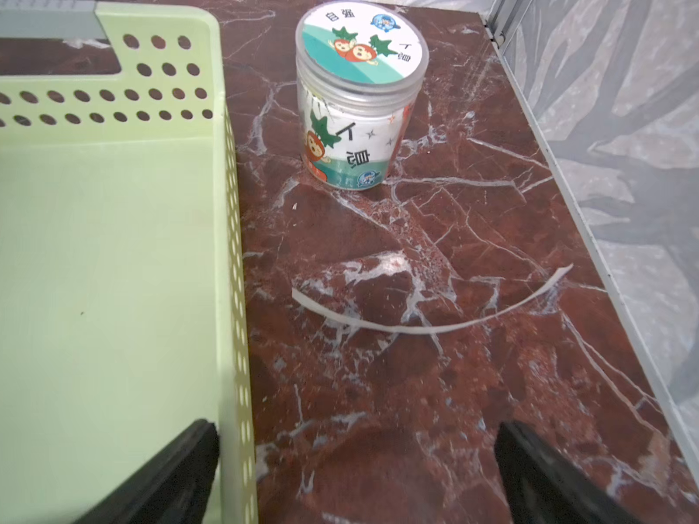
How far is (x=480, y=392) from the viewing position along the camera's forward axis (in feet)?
0.627

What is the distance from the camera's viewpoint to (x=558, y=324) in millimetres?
218

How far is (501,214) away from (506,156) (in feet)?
0.222

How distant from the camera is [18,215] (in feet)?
0.656

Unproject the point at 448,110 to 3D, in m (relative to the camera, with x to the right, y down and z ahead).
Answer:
(0.103, -0.145, 0.301)

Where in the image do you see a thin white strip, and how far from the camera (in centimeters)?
(427, 330), 20.4 centimeters

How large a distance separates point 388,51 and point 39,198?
0.251 metres

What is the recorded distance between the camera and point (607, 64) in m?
0.295

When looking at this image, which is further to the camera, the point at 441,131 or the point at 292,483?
the point at 441,131

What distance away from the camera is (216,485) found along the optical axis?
14.9 centimetres

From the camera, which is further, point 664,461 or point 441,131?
point 441,131

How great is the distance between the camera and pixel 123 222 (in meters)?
0.206

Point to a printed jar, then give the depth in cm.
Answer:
(358, 105), 17.5 cm

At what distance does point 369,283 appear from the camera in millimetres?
213

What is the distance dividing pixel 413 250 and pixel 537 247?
0.110m

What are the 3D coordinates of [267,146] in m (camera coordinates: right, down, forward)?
(-0.069, -0.091, 0.252)

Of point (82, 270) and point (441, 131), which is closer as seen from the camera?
point (82, 270)

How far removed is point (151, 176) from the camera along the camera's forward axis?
22.4 cm

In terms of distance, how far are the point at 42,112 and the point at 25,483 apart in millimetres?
209
